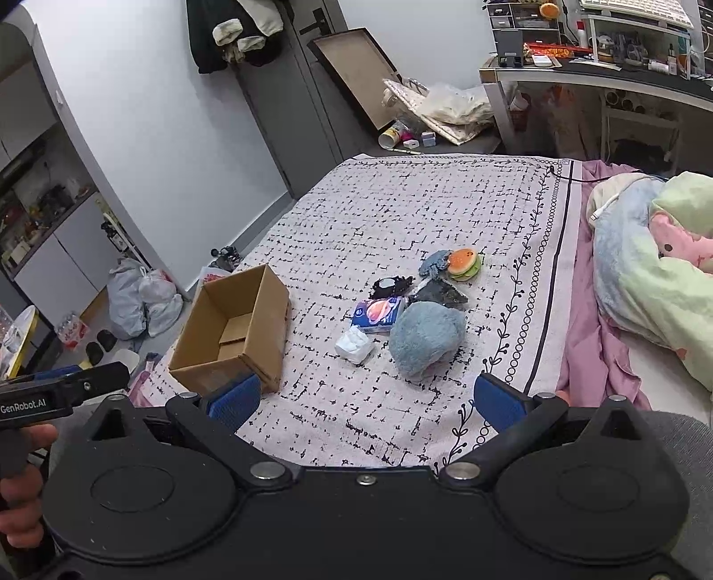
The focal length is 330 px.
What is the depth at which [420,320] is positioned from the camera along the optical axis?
0.377 meters

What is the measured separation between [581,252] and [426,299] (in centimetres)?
26.5

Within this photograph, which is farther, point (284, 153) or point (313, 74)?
point (284, 153)

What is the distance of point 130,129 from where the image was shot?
1101mm

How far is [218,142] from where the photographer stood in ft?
5.005

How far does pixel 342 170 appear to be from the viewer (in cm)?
95.1

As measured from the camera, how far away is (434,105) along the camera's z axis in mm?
933

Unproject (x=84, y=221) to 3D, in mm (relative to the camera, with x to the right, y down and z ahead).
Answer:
(-2124, -551, 1792)

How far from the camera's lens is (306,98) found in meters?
1.440

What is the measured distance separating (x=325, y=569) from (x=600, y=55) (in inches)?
43.27

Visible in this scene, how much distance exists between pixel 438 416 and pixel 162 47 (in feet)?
6.073

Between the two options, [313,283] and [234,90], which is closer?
[313,283]

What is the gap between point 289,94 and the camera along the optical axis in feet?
4.791

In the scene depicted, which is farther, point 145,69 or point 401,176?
point 145,69

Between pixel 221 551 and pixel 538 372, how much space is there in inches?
16.14

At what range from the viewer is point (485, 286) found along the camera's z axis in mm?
469

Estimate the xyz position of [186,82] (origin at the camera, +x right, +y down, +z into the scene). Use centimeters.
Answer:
(-90.5, -106.7, 125.2)

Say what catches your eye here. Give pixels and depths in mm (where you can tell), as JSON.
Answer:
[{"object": "blue tissue pack", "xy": [378, 313], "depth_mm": 471}, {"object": "dark packet", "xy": [439, 292], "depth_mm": 470}, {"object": "crumpled quilt", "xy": [655, 268]}, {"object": "small blue-grey plush", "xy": [433, 262], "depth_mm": 503}, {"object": "white soft wad", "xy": [355, 346], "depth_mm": 443}, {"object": "blue fluffy plush", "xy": [426, 337], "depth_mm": 364}]
